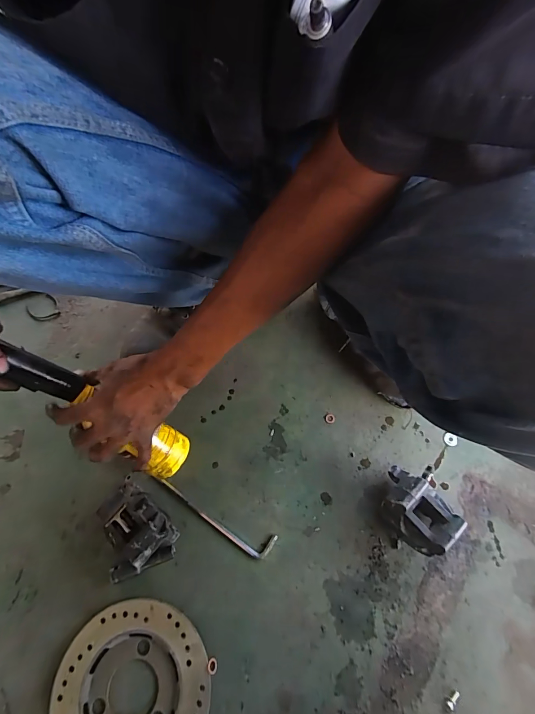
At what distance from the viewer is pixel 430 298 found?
0.609ft

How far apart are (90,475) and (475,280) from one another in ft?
1.723

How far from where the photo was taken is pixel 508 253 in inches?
5.85

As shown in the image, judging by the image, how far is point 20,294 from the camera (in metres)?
0.623

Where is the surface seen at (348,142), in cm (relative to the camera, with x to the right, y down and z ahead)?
(5.0, -13.3, 21.5)

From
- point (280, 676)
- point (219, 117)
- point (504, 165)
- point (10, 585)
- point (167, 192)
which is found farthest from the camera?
point (10, 585)

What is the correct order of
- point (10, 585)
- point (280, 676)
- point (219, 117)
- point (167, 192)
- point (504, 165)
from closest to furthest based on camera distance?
point (504, 165)
point (219, 117)
point (167, 192)
point (280, 676)
point (10, 585)

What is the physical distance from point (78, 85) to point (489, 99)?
0.232 m

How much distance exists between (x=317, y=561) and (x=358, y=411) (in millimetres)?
208

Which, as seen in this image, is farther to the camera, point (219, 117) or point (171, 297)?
point (171, 297)

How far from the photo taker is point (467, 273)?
0.164 meters

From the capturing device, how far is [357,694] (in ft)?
1.289

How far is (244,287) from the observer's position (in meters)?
0.313

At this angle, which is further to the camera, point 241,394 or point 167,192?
point 241,394

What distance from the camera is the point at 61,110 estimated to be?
0.679 ft

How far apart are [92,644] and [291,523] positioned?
10.68 inches

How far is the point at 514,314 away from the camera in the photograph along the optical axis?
13.7 cm

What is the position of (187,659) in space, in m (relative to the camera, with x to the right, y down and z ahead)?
(-0.092, 0.351, 0.402)

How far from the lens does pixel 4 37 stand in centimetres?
18.4

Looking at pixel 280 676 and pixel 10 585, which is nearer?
pixel 280 676

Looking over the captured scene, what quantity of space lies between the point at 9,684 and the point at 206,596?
0.244m

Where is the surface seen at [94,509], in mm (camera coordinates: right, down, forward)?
(-239, 210, 479)

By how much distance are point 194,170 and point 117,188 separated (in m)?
0.074
